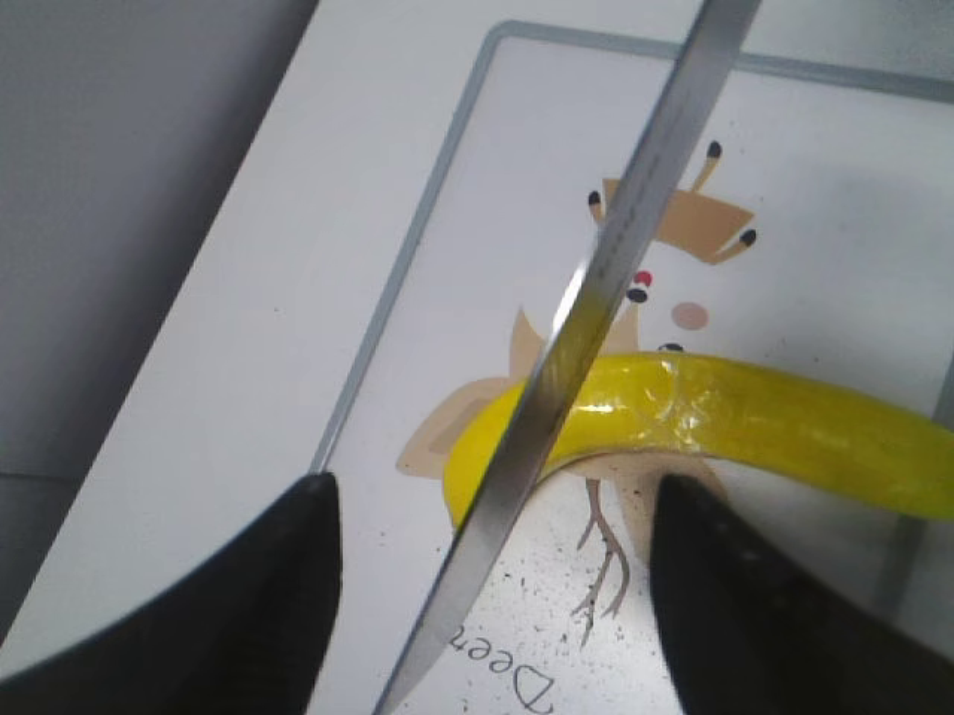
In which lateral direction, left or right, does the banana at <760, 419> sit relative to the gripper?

right

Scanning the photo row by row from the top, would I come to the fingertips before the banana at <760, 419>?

no

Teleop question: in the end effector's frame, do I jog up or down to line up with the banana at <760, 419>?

down

